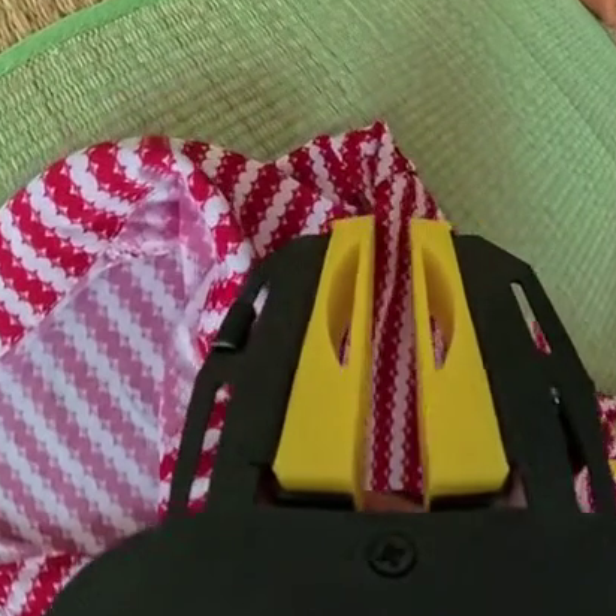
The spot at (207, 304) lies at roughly 139 millimeters from the camera.
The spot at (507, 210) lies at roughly 204 millimeters from the camera.
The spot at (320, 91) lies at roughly 183 millimeters from the camera.
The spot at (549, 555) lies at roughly 47 millimeters from the camera.
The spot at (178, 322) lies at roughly 147 millimeters from the camera.
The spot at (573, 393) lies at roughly 70 millimeters from the camera.
